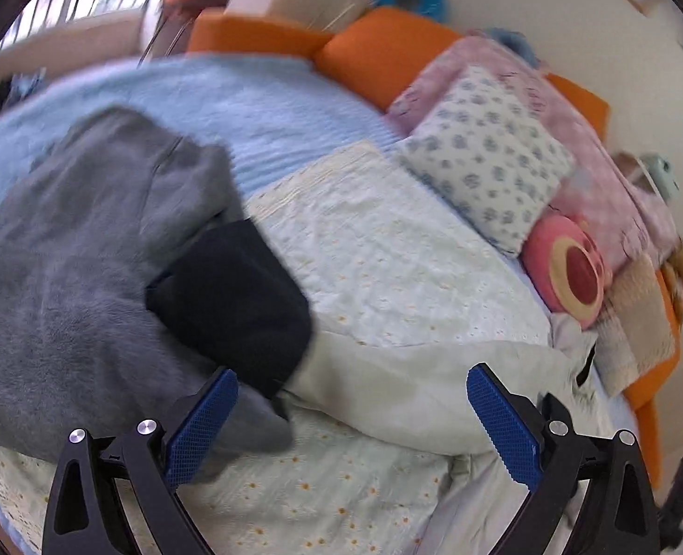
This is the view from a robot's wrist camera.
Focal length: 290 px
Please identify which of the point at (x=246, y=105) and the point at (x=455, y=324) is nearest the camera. The point at (x=455, y=324)
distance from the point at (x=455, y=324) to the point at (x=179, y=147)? About 38.8 centimeters
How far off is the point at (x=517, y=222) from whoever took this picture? About 58.2 centimeters
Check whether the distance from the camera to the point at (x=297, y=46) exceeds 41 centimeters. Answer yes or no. Yes
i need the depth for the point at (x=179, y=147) About 19.9 centimeters
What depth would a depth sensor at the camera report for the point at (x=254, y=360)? About 14.1 centimeters
